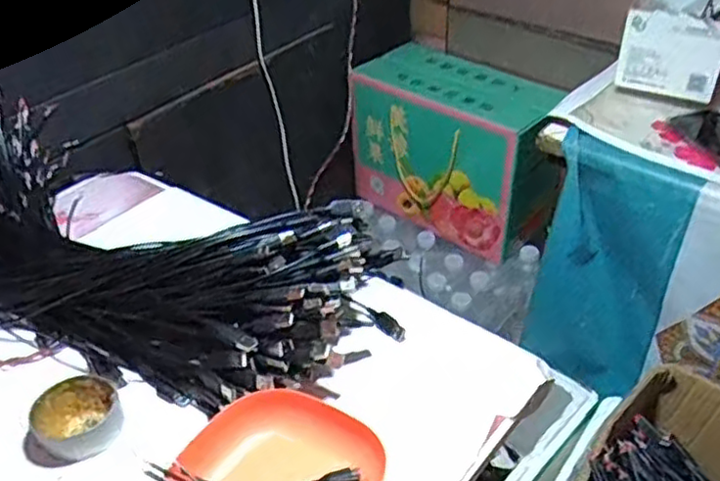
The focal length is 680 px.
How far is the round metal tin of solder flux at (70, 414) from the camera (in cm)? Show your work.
Edge pixels: (28, 419), (124, 419)
Actual size ≈ 7.5 cm
Size in the image = 124 - 28 = 96 px
Distance from the camera = focal length · actual size / size in the image = 680 · 7.5 / 96 = 53.1 cm
